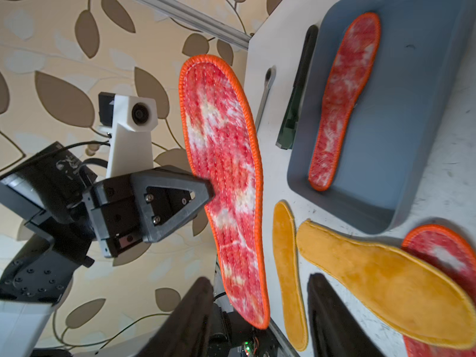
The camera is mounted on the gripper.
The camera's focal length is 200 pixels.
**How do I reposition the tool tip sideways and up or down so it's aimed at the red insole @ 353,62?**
Translate 13.7 centimeters to the right and 9.4 centimeters up.

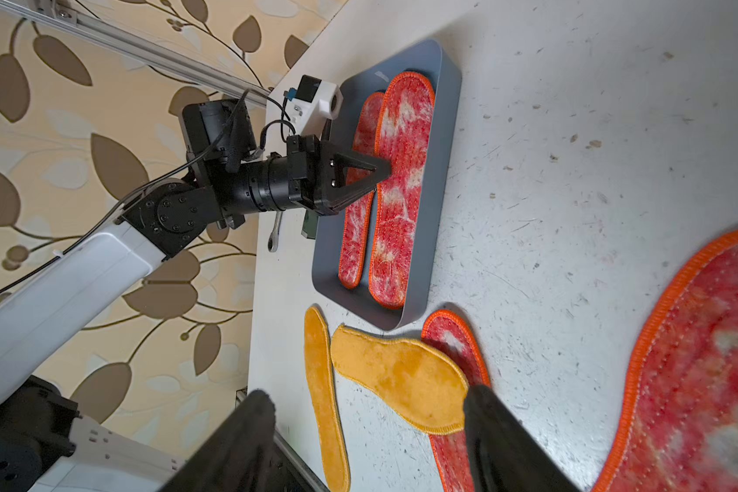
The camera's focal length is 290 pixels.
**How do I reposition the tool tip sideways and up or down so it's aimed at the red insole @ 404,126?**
Translate 4.3 centimeters to the right and 4.8 centimeters up.

